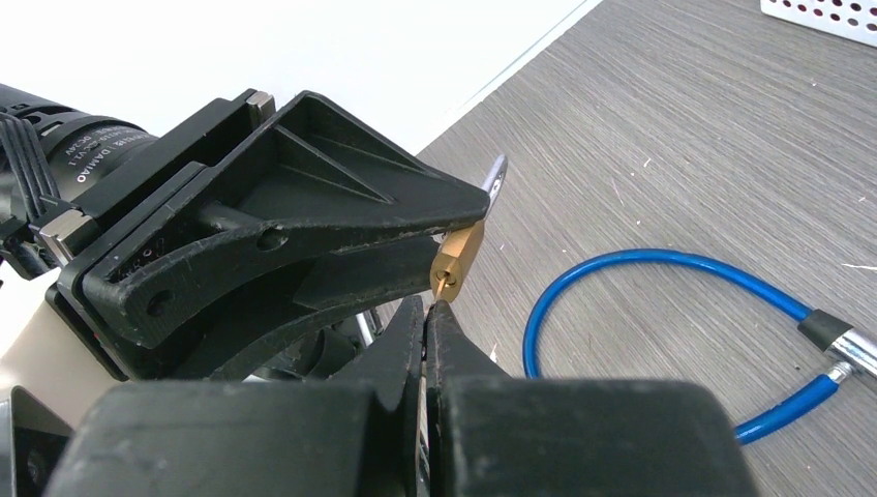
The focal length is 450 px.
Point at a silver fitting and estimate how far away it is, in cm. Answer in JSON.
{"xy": [853, 347], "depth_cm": 28.2}
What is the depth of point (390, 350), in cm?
9.6
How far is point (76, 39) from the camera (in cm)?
47.8
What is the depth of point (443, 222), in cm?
15.7
